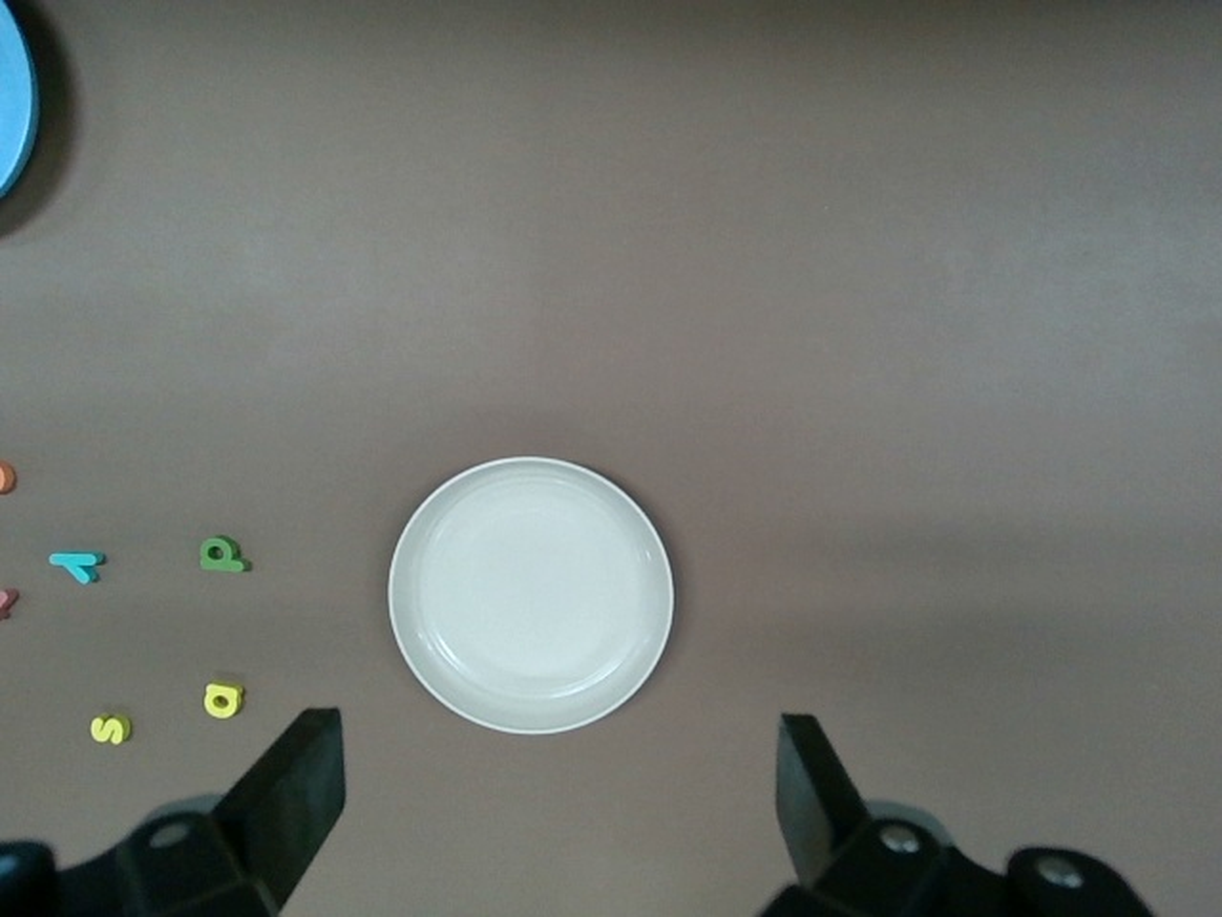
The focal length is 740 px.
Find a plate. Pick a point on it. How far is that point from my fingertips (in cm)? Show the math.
Where the fingertips would meet: pixel (567, 730), depth ≈ 16.4 cm
Plate: pixel (531, 587), depth ≈ 53.2 cm
Forward = object depth − fingertip depth = 53.2 − 16.4 = 36.8 cm
Right of the fingertips ≈ -5.0 cm
Down from the fingertips ≈ 3.1 cm
Total distance = √(forward² + right² + down²) = √(36.8² + (-5.0)² + 3.1²) = 37.3 cm
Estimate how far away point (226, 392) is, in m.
0.53
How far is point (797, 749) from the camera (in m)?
0.13
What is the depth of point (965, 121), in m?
0.49
